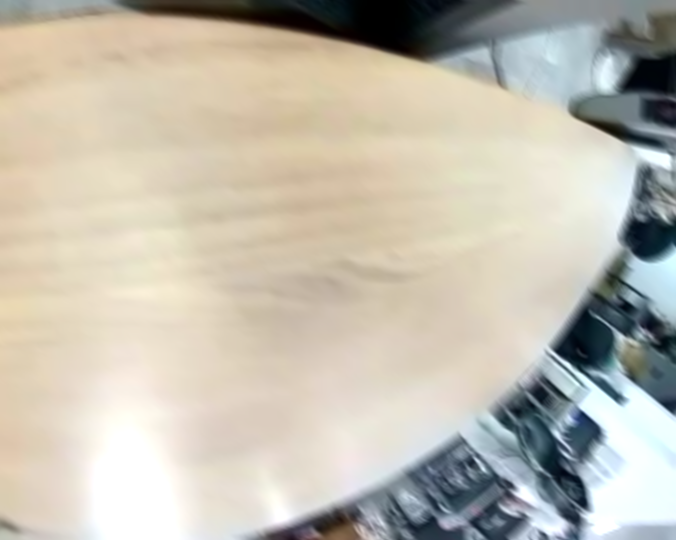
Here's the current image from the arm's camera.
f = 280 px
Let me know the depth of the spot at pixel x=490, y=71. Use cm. 56.4
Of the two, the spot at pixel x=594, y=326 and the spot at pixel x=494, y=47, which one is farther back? spot at pixel x=594, y=326
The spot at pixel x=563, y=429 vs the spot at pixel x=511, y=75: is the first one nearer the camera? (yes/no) no
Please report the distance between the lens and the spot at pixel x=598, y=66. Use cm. 67.8
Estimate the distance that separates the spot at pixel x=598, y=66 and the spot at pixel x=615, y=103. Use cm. 125.5
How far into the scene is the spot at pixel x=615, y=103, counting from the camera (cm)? 13.2
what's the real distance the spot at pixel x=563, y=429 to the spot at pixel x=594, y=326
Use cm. 140.1
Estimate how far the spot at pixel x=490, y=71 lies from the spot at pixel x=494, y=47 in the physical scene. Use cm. 6.9
